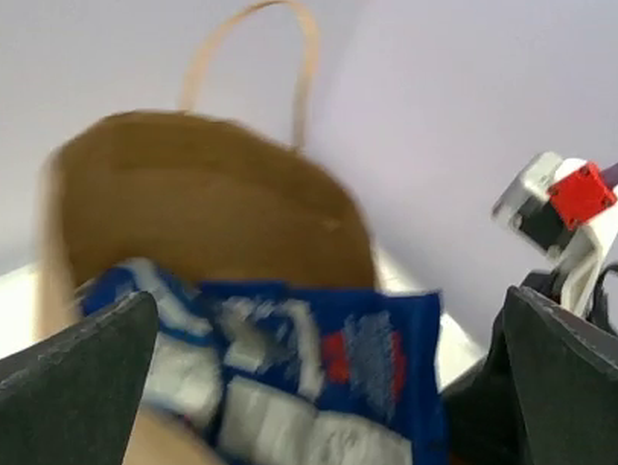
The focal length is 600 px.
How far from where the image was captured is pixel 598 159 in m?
0.600

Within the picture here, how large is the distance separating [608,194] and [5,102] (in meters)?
0.442

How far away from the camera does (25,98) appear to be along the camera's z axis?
18.96 inches

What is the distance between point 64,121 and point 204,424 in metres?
0.290

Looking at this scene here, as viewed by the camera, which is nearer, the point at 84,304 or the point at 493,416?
the point at 493,416

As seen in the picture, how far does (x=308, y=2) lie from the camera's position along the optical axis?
0.639 m

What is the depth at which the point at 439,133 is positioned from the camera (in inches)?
28.37

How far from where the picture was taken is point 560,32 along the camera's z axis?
57.8 cm

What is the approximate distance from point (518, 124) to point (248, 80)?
30.9 cm

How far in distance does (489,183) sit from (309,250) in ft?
1.271

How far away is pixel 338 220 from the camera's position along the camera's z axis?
1.191 feet

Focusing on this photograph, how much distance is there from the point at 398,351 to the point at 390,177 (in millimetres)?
518

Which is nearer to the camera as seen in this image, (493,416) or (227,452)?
(493,416)

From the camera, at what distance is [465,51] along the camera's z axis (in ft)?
2.156

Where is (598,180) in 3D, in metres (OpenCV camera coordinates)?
(0.105, -0.019, 0.205)

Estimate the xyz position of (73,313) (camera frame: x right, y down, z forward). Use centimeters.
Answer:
(-12.0, 4.1, 31.9)

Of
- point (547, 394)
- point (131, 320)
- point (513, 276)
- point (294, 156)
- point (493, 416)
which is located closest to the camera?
point (547, 394)

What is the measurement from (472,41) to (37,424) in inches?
25.25

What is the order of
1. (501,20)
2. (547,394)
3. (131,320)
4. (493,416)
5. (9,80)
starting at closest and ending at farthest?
(547,394) → (131,320) → (493,416) → (9,80) → (501,20)

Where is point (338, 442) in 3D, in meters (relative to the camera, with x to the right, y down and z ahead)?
(0.017, 0.113, 0.327)

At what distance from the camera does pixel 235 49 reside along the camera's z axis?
0.614 metres

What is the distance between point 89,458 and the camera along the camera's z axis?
0.115m
